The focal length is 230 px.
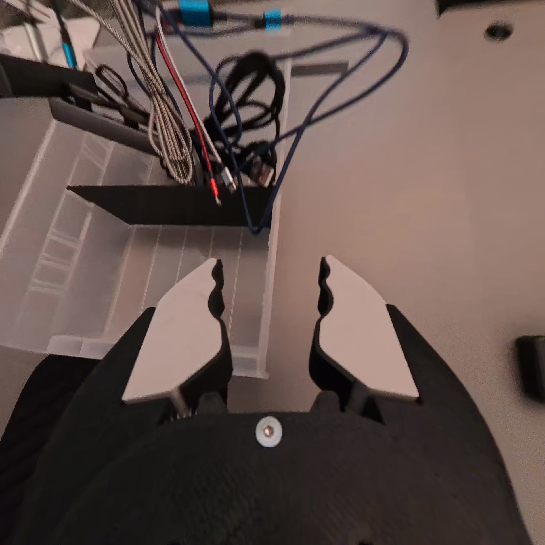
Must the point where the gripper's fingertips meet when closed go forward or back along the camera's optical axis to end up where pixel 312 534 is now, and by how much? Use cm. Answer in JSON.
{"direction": "back", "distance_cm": 10.8}

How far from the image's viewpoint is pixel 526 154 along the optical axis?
0.26m

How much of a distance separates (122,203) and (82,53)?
15.3 centimetres

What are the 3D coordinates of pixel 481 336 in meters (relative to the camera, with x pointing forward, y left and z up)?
(0.207, -0.189, -0.058)

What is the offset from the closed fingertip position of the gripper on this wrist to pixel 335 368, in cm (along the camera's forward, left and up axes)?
(-7.8, -2.0, -3.5)

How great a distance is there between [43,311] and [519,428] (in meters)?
0.41

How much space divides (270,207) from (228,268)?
108 millimetres

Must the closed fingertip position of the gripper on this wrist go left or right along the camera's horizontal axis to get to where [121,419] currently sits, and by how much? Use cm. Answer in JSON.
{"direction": "left", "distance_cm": 3.6}

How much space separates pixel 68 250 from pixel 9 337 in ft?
0.27

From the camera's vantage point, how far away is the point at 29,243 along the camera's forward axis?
18.8cm

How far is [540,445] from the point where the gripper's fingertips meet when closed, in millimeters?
261

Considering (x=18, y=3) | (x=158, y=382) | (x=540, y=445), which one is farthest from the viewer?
(x=18, y=3)

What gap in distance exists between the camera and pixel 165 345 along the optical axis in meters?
0.07

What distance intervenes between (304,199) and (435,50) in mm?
278

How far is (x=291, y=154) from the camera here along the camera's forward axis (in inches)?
7.07

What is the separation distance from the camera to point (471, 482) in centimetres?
4.6

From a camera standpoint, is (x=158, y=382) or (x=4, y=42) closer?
(x=158, y=382)

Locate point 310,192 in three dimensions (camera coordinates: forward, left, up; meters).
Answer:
(0.269, -0.045, 0.095)

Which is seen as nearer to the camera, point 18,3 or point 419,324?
point 419,324

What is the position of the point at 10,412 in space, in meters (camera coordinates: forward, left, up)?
(0.243, 0.279, -0.149)

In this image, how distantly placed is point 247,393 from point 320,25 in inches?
20.20

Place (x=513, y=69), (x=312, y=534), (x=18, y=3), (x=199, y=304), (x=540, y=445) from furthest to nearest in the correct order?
1. (x=18, y=3)
2. (x=513, y=69)
3. (x=540, y=445)
4. (x=199, y=304)
5. (x=312, y=534)

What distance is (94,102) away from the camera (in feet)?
0.64

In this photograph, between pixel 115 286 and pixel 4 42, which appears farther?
pixel 4 42

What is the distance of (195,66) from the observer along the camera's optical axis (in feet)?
1.07

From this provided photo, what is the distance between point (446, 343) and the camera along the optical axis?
20.8cm

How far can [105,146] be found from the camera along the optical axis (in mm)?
251
